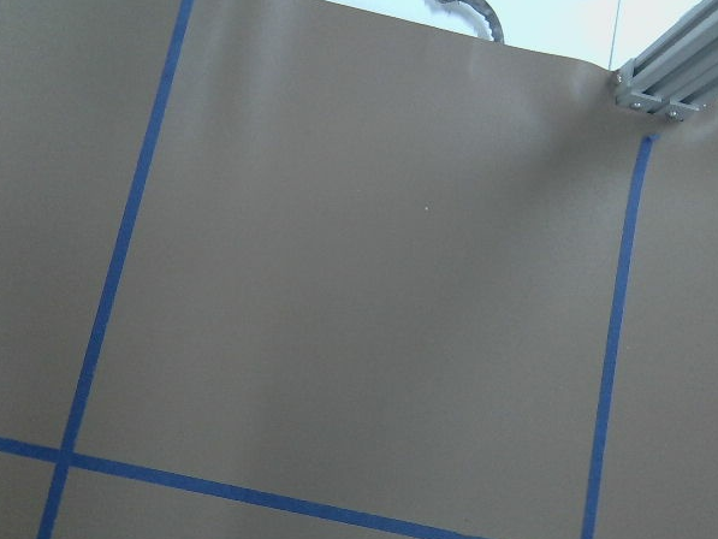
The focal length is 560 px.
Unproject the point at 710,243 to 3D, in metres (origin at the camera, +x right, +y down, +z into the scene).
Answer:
(0.296, -0.022, 0.470)

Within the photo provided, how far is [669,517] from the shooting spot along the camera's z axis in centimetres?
44.2

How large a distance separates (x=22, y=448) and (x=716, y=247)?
572 millimetres

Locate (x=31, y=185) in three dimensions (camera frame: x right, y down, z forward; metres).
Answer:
(-0.253, -0.065, 0.430)

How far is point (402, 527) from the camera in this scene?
0.42m

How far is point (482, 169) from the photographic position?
46.1 cm

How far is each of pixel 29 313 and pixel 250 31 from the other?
0.923 ft

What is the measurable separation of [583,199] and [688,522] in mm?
272

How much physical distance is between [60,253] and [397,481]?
31.1 cm

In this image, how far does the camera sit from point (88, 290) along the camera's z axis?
42.5 cm

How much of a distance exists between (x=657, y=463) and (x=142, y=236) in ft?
1.46

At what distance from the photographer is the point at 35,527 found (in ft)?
1.32

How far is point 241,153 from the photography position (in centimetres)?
44.6

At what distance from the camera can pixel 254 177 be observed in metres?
0.45

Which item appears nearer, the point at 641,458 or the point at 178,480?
the point at 178,480

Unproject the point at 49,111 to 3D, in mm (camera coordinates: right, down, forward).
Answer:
(-243, -125, 438)

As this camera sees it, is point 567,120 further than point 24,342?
Yes

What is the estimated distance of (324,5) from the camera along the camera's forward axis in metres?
0.47

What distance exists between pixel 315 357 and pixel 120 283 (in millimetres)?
160

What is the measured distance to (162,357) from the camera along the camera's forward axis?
16.67 inches

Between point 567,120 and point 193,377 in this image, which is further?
point 567,120
